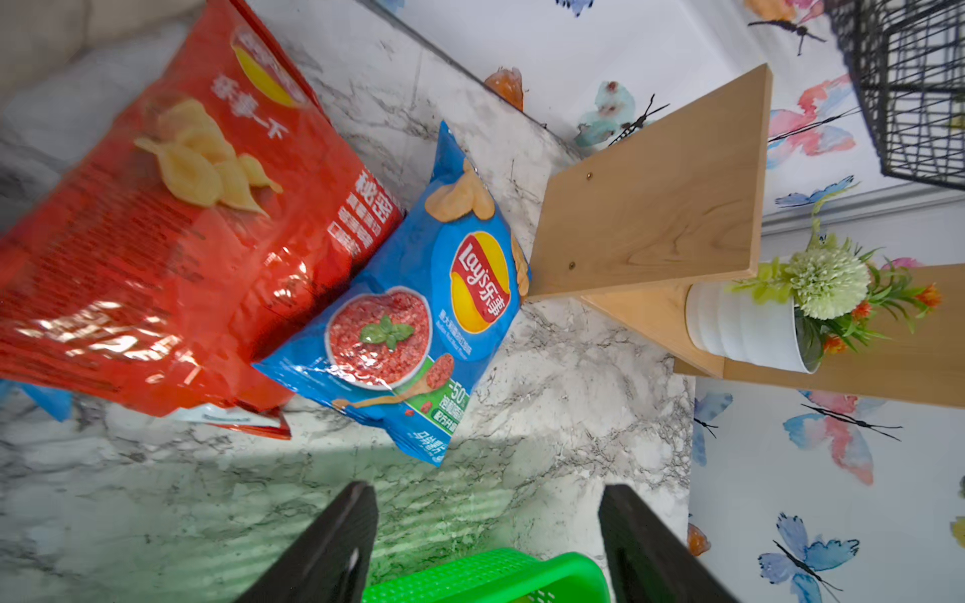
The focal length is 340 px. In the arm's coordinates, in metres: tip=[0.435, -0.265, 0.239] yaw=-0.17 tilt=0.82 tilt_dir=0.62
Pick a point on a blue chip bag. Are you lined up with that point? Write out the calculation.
Blue chip bag: at (390, 359)
Going straight down, the gripper lands at: (343, 408)
Gap right in the picture: about 0.021 m
Gap up in the picture: about 0.029 m
Picture right, in the arm's axes = (cos(yaw), sin(yaw)) = (cos(-0.17), sin(-0.17)) = (0.986, -0.169)
Picture up, in the arm's axes = (-sin(yaw), cos(yaw)) = (0.169, 0.986)
Move = gap right * picture right + gap up * picture up = 0.021 * (0.986, -0.169) + 0.029 * (0.169, 0.986) = (0.026, 0.025) m
Goal = tip + move = (0.435, -0.265) + (0.026, 0.025) = (0.461, -0.240) m
Distance to move = sqrt(0.026^2 + 0.025^2) = 0.036 m
Lined up (within 0.02 m)? 0.036 >= 0.02, so no
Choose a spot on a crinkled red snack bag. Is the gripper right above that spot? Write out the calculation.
Crinkled red snack bag: at (212, 224)
Going straight down, the gripper lands at: (343, 408)
Gap right in the picture: about -0.069 m
Gap up in the picture: about 0.094 m
Picture right, in the arm's axes = (cos(yaw), sin(yaw)) = (cos(-0.17), sin(-0.17)) = (0.986, -0.169)
Picture up, in the arm's axes = (-sin(yaw), cos(yaw)) = (0.169, 0.986)
Move = gap right * picture right + gap up * picture up = -0.069 * (0.986, -0.169) + 0.094 * (0.169, 0.986) = (-0.052, 0.104) m
Goal = tip + move = (0.435, -0.265) + (-0.052, 0.104) = (0.383, -0.161) m
Distance to move = sqrt((-0.052)^2 + 0.104^2) = 0.116 m
Lined up (within 0.02 m)? 0.116 >= 0.02, so no
